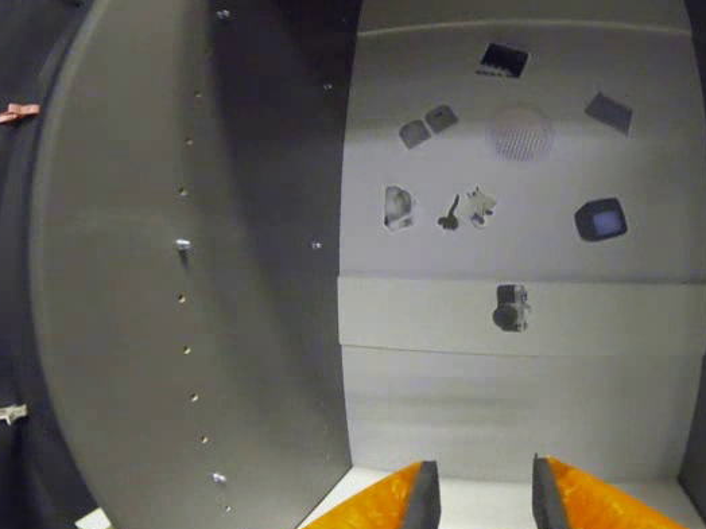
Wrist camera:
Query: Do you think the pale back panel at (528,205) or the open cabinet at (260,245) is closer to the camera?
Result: The open cabinet
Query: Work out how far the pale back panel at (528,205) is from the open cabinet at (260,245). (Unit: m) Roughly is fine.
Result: 0.24 metres
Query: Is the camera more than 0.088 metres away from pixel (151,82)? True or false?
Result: True
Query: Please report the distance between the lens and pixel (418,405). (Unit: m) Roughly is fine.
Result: 0.41 metres
